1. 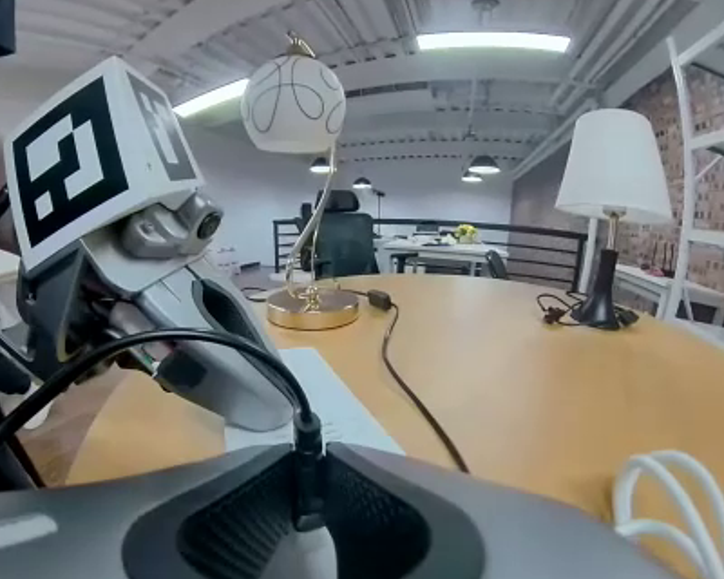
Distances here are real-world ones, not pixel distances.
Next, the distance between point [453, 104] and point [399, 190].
6.6 feet
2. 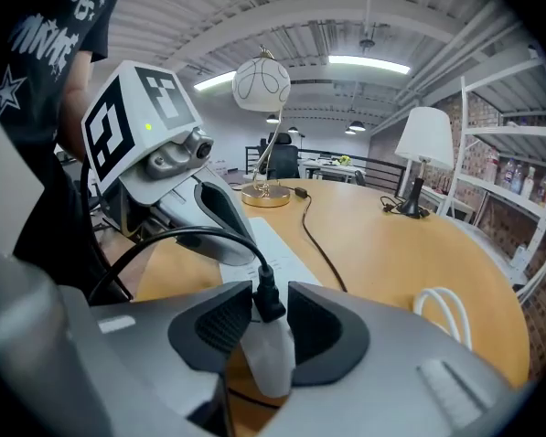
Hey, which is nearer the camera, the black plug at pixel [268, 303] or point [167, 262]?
the black plug at pixel [268, 303]
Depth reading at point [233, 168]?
15.4 feet
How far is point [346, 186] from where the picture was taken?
2.1 feet
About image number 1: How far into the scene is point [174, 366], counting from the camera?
0.3 feet
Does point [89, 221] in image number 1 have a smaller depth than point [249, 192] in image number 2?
yep
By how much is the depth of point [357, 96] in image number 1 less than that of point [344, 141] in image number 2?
4.2 feet
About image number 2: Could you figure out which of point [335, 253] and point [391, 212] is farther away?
point [391, 212]
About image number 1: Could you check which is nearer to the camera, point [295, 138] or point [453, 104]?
point [295, 138]
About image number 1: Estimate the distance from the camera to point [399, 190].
17.0 feet
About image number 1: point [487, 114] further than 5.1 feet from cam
yep
